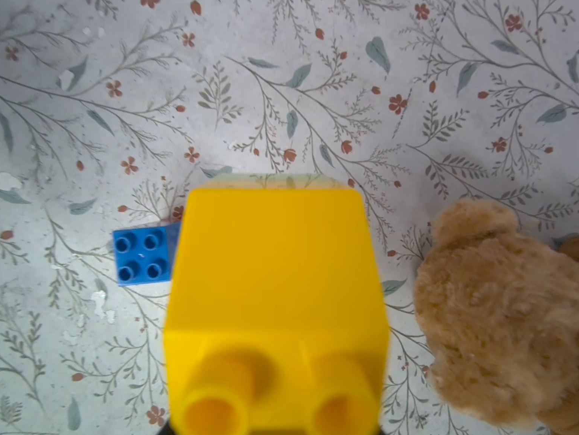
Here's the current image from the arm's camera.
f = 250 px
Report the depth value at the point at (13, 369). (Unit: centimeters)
I'd say 20.9 centimeters.

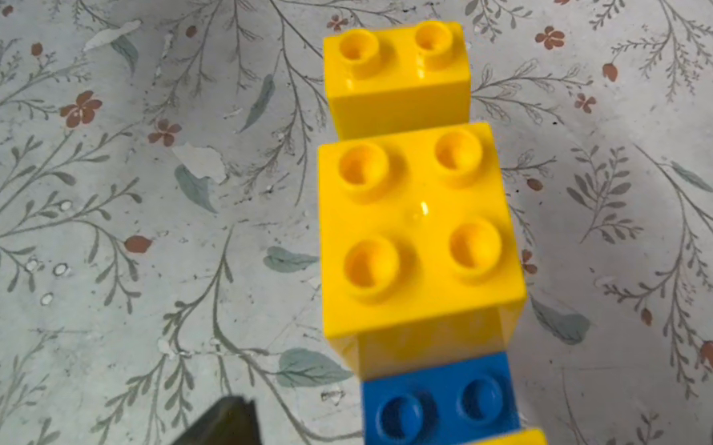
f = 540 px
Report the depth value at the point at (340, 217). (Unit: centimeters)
I'd say 9.2 centimeters.

